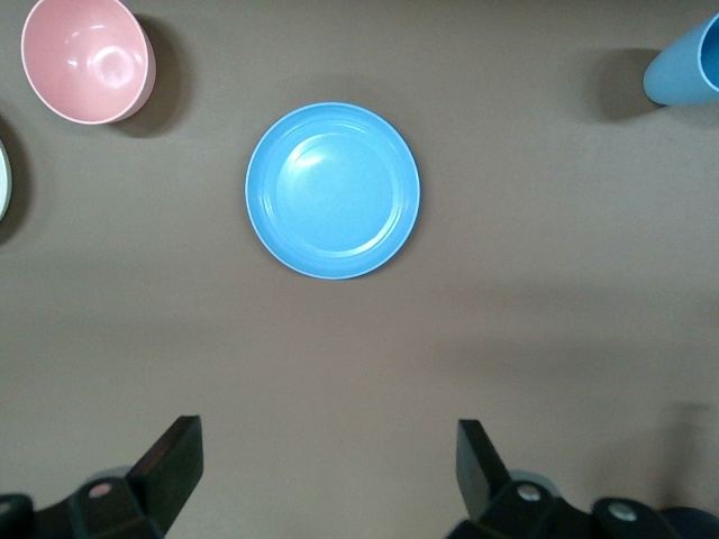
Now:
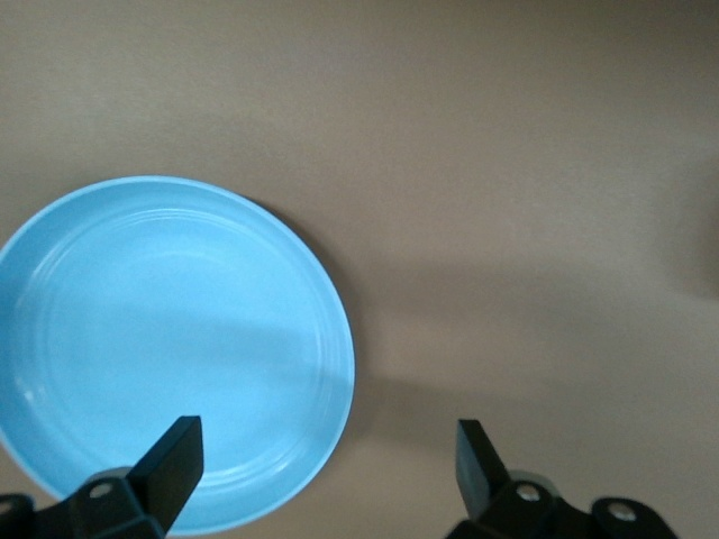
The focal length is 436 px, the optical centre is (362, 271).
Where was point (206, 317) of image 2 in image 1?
[350, 171]
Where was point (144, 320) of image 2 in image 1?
[321, 177]
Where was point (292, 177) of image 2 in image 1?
[383, 97]
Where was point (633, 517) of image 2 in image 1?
on the gripper
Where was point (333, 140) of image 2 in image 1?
[400, 76]
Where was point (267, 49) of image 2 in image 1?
[365, 38]
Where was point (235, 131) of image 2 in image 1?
[354, 79]
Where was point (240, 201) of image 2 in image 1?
[364, 107]
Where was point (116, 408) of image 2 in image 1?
[312, 224]
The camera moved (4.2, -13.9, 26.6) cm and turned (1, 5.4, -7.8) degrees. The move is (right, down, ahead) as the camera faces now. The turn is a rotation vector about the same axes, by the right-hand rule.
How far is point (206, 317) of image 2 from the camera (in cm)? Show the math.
Match in image 1: (350, 171)
Lens distortion: small
With the camera's turn undone = (350, 171) rotated by (-1, -5.4, 7.8) degrees = (322, 175)
Shift in y = 175 - 317 = -142 px
Pixels from centre = 175 - 271 = -96 px
Depth = (focal length × move down - pixels from centre × move ahead) / shift = (436 × (-13.9) - (-96) × 26.6) / (-142) = (-6060.4 - (-2553.6)) / (-142) = -3506.8 / (-142) = 24.7 cm
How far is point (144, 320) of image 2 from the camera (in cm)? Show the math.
Match in image 1: (321, 177)
Lens distortion: small
With the camera's turn undone = (321, 177) rotated by (-1, -5.4, 7.8) degrees = (292, 176)
Shift in x = 292 - 144 = 148 px
Pixels from centre = 292 - 362 = -70 px
Depth = (focal length × move right - pixels from centre × move ahead) / shift = (436 × 4.2 - (-70) × 26.6) / 148 = (1831.2 - (-1862)) / 148 = 3693.2 / 148 = 25.0 cm
